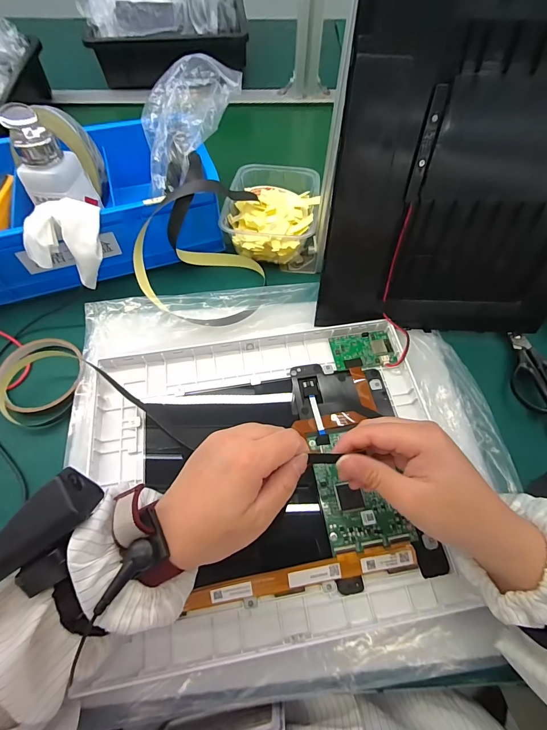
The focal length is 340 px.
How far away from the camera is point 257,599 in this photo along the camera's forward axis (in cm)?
25.5

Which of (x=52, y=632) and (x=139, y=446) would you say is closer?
(x=52, y=632)

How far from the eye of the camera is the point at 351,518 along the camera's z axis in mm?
277

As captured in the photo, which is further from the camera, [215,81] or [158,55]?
[158,55]

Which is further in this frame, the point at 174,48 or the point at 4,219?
the point at 174,48

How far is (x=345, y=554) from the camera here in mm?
265

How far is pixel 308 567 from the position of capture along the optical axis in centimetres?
26.0

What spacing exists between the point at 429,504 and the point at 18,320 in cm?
44.7

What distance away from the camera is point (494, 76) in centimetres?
23.0

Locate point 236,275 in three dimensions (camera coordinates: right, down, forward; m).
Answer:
(-0.047, -0.114, 0.432)

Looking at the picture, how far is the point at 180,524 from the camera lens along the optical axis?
0.200 meters

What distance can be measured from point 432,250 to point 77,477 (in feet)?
1.105

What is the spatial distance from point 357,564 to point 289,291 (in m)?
0.260

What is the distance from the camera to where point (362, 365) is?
1.149 ft

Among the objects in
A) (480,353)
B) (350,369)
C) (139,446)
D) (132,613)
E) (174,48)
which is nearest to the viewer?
(132,613)

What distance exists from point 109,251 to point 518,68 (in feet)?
1.288

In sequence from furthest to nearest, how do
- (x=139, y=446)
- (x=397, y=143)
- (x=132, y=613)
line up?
(x=139, y=446) > (x=397, y=143) > (x=132, y=613)

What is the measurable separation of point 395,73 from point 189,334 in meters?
0.271

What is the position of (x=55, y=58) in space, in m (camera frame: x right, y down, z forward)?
(-0.395, -0.556, 0.617)

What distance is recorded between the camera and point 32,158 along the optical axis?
34.1 cm

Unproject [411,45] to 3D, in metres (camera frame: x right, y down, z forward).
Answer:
(0.087, -0.202, 0.215)

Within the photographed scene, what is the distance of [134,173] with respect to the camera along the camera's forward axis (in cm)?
49.2

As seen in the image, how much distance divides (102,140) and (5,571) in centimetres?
49.9
